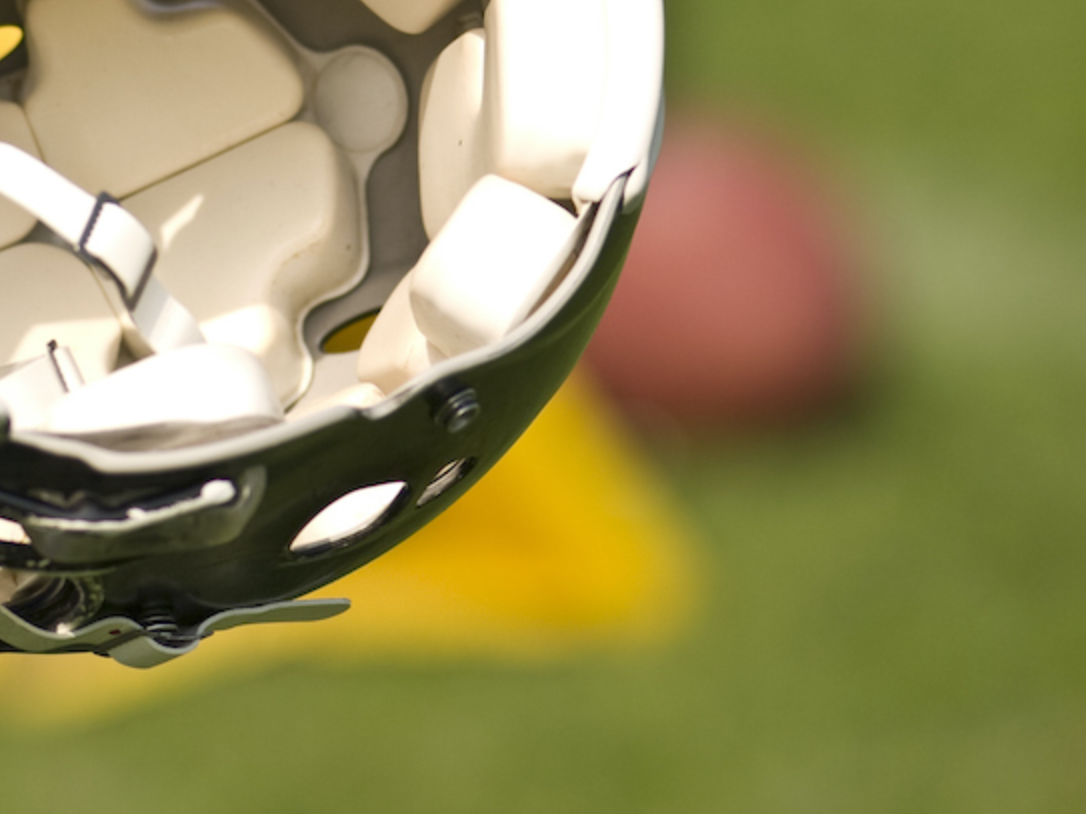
**How wide does the blurred brown football measure? Measure in meters.**
0.16m.

**For the football helmet and the blurred brown football, which is farther from the camera?**
The blurred brown football.

